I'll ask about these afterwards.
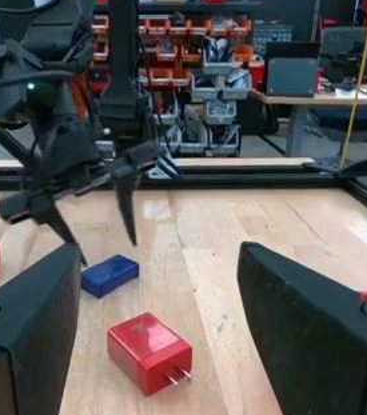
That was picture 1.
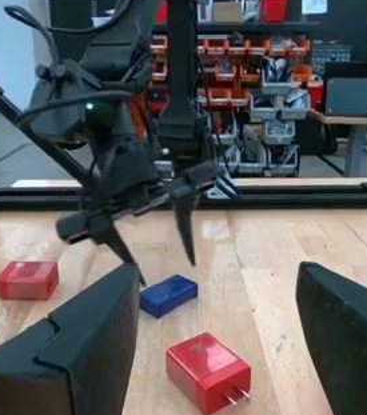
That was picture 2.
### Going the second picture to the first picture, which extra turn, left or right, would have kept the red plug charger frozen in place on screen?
left

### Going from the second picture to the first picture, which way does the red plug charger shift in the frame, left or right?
left

